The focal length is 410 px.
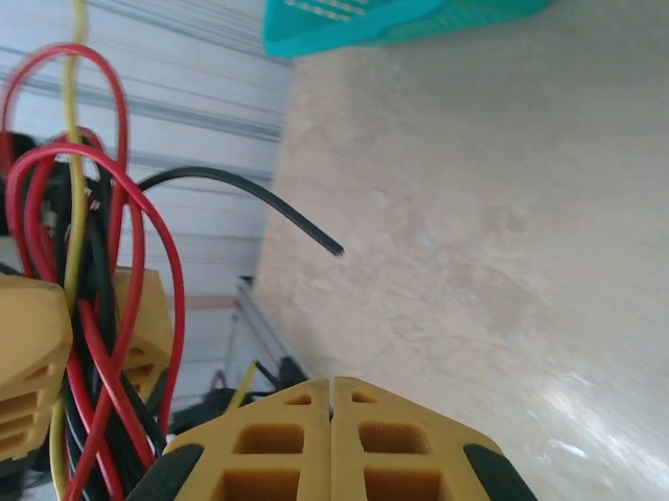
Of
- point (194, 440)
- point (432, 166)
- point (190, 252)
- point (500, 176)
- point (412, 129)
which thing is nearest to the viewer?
point (194, 440)

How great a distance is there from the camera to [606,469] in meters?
0.217

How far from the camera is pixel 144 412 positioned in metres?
0.110

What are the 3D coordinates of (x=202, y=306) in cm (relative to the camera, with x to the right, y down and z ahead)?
(-22.3, 10.0, 70.7)

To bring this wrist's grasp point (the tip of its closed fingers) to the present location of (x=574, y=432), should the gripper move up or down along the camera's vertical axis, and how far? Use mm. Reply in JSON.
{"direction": "down", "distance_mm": 71}

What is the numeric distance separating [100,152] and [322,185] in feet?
1.252

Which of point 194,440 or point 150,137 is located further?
point 150,137

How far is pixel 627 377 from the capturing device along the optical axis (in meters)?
0.210

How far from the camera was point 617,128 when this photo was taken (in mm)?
219

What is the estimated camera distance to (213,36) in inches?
22.42

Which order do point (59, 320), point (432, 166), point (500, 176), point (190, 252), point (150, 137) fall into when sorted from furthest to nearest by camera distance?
point (190, 252)
point (150, 137)
point (432, 166)
point (500, 176)
point (59, 320)

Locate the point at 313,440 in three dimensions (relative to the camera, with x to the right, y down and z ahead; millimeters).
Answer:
(-3, 31, 65)

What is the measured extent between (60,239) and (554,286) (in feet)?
0.815

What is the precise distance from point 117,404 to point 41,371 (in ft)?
0.069

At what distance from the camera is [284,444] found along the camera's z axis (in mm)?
74

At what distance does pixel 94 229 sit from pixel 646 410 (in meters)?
0.254

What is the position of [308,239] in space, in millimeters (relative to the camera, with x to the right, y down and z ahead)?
(-29, -11, 512)

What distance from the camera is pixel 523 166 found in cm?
26.6

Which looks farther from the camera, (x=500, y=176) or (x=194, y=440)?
(x=500, y=176)

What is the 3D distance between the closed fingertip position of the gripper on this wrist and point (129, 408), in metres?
0.054

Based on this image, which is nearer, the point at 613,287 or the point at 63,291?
the point at 63,291

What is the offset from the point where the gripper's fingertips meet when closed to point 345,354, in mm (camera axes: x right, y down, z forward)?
(13, 78, 337)

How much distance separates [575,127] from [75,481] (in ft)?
0.912

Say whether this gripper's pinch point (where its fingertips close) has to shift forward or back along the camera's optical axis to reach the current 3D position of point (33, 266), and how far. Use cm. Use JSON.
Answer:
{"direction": "forward", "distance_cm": 1.9}

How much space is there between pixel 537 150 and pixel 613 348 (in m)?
0.123

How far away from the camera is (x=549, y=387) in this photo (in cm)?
24.5

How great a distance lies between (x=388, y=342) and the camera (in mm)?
373
